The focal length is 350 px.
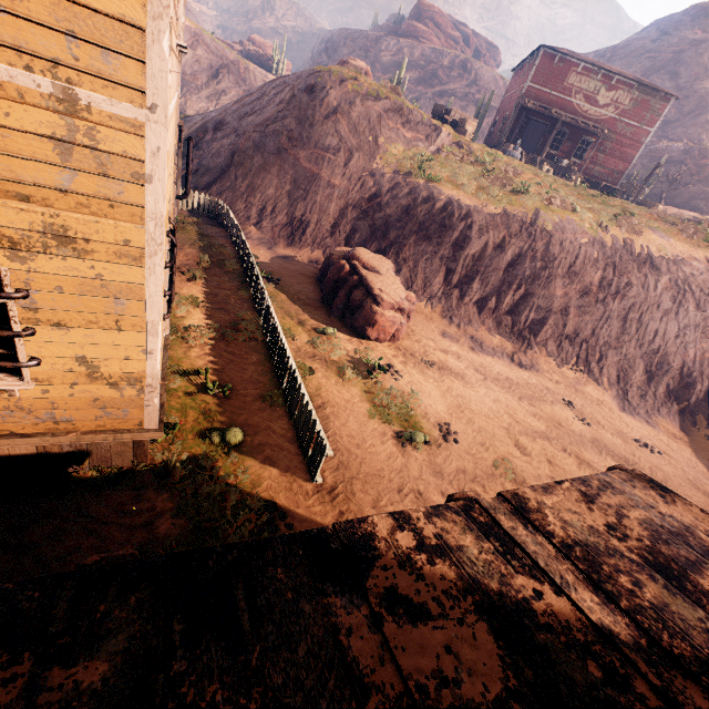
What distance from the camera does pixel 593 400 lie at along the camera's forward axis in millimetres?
13359

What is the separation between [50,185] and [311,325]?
8.39 m

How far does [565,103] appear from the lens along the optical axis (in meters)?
26.0

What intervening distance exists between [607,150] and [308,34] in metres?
66.5

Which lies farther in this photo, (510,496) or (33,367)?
(33,367)

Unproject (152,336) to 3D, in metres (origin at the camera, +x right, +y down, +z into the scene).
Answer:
(-2.52, -0.23, 4.42)

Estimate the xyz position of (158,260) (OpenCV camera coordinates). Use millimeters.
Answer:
(-2180, -1044, 3953)

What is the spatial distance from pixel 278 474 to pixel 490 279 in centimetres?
1319

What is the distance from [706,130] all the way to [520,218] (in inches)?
1886

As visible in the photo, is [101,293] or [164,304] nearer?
[101,293]

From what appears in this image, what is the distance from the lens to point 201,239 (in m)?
14.7

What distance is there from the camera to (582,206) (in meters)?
18.7

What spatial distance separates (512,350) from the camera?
14.8 meters

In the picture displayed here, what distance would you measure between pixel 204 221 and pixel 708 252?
24365mm

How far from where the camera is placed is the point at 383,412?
8.66 metres

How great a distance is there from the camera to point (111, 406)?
4809mm

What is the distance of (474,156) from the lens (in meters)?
22.1

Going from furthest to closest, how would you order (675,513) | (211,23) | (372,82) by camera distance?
(211,23)
(372,82)
(675,513)

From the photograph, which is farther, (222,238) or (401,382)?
(222,238)

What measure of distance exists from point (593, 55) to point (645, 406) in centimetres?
7425

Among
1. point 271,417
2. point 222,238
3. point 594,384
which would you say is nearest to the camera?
point 271,417

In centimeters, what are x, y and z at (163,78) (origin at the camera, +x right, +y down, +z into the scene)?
(-167, -241, 310)

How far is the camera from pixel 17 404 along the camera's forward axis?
4352 mm
